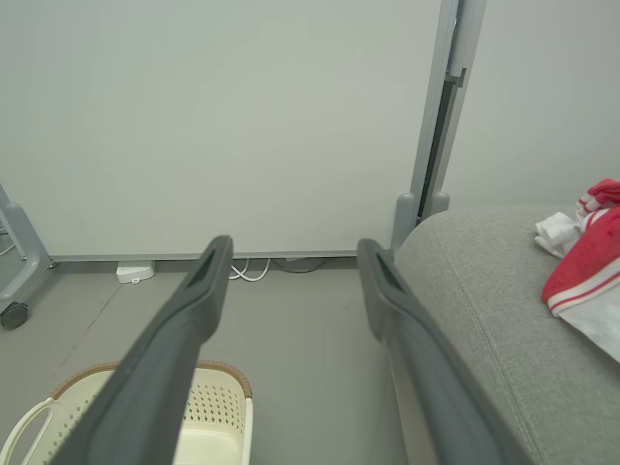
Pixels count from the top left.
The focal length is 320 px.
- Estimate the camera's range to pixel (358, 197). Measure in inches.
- 28.6 in.
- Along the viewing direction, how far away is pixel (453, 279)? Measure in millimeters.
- 356 mm.
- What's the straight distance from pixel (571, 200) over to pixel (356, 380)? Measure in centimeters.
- 65.1 cm.
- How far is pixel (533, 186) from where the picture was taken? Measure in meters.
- 0.725 m.
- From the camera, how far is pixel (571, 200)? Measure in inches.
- 29.2 in.
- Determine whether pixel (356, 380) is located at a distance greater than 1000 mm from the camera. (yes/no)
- No.
